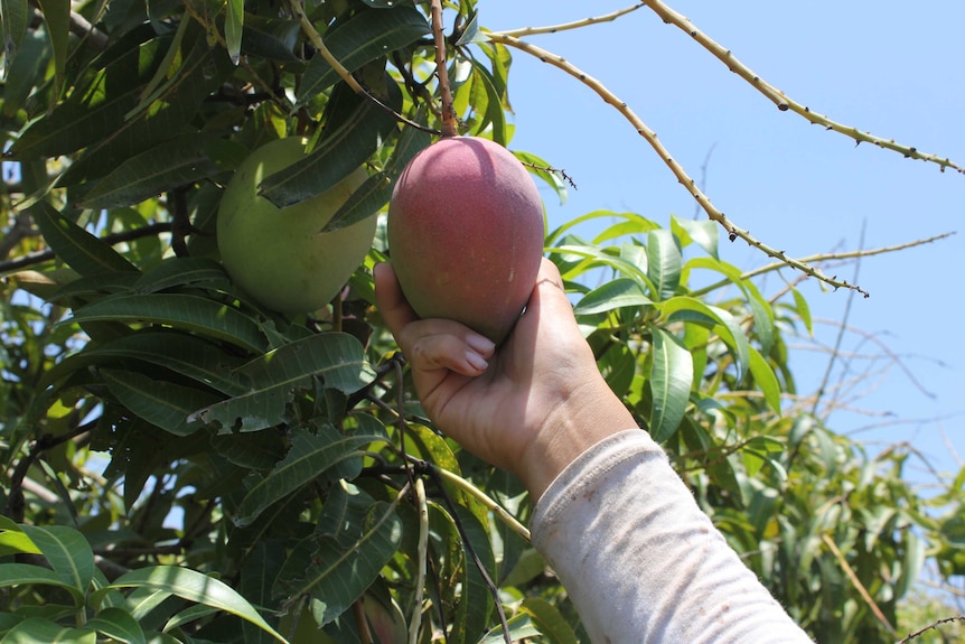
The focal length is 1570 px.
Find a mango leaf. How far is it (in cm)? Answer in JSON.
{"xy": [158, 354], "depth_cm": 105.3}
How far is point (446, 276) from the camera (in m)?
0.948
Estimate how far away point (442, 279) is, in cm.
95.0
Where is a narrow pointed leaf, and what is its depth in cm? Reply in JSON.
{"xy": [178, 316], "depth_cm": 103.3}
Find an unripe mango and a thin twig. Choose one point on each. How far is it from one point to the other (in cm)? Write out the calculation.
Unripe mango: at (467, 233), depth ≈ 94.0 cm
Thin twig: at (671, 160), depth ≈ 96.8 cm
Gap across the image ≈ 13.4 cm
Depth gap = 96.8 - 94.0 = 2.8 cm
Total distance = √(gap across the image² + depth gap²) = √(13.4² + 2.8²) = 13.7 cm
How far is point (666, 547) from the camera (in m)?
0.902
